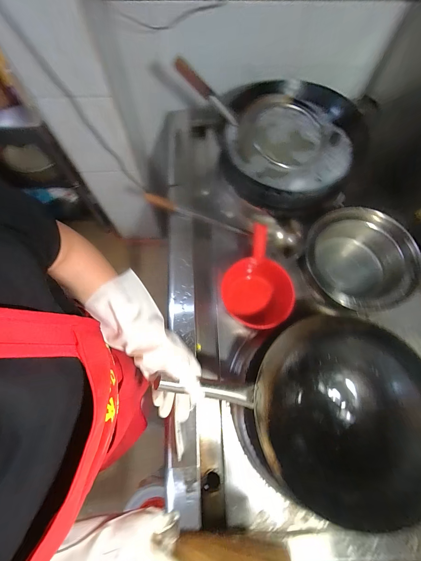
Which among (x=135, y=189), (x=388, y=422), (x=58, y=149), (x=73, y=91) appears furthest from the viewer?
(x=135, y=189)

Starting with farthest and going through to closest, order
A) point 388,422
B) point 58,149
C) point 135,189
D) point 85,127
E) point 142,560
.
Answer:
point 135,189 → point 58,149 → point 85,127 → point 388,422 → point 142,560

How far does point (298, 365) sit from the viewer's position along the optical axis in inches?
22.72

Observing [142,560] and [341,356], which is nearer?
[142,560]

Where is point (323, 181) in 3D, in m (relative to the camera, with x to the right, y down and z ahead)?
(0.309, -0.272, 0.662)

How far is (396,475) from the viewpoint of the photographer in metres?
0.453

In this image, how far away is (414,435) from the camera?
0.479 m

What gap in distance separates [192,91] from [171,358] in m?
0.975

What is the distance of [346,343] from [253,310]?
0.240m

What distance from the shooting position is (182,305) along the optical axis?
0.664 meters

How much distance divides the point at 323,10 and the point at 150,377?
3.678 ft

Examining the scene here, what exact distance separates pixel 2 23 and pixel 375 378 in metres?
1.177

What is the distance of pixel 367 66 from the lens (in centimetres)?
84.0

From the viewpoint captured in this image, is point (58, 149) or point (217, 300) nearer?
point (217, 300)

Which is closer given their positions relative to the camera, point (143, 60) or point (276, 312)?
point (276, 312)

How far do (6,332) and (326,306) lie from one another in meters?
0.684

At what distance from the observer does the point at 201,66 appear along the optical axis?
2.995 feet

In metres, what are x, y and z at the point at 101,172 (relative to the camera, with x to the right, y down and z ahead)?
(-0.454, -0.448, 1.006)

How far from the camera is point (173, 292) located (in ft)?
2.220

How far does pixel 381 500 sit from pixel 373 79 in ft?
3.958

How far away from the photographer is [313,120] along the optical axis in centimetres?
75.3

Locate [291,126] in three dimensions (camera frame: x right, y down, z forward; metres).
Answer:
(0.249, -0.471, 0.740)

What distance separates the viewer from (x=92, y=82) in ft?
2.299
